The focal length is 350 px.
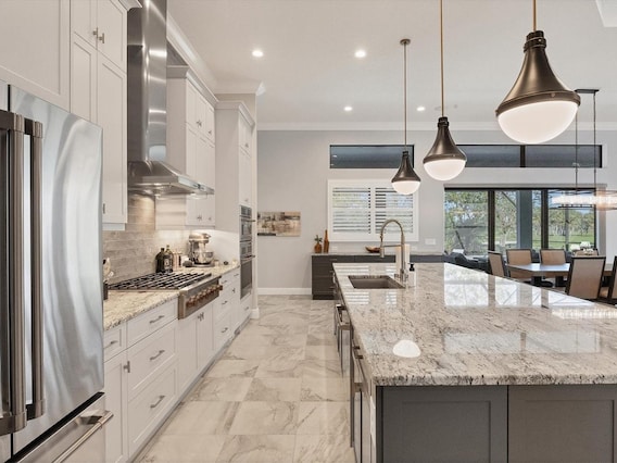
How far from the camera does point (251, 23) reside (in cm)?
360

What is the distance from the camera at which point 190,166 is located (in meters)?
3.50

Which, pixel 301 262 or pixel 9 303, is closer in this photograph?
pixel 9 303

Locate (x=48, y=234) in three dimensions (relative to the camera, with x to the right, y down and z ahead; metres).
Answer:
(-0.84, 0.01, 1.16)

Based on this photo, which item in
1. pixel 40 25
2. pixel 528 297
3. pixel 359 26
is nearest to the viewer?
pixel 40 25

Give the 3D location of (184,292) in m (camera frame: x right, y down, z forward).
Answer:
(-0.87, 0.43, 2.49)

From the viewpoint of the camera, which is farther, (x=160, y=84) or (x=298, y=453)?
(x=160, y=84)

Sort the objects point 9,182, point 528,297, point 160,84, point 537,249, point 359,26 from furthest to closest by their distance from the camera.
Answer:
point 537,249 → point 359,26 → point 160,84 → point 528,297 → point 9,182

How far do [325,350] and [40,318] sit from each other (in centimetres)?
301

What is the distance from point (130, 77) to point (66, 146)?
174cm

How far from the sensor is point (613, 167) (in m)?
6.85

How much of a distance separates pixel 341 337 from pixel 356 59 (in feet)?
11.3

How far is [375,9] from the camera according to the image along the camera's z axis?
3.33 m

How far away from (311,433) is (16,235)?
196cm

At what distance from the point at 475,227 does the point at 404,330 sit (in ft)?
21.5

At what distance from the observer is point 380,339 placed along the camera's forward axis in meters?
1.23

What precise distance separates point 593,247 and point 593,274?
146 inches

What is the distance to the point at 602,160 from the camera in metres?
6.87

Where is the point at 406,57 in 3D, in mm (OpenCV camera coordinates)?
(1204, -2127, 4261)

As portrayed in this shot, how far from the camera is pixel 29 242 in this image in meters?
1.07

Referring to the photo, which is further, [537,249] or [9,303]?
[537,249]

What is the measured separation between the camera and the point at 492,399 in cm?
93

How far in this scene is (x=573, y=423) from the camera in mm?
928
